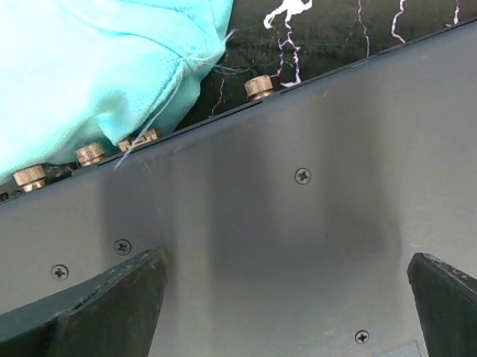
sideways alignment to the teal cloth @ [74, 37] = left 7.6 centimetres
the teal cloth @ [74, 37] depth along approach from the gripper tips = 6.0 centimetres
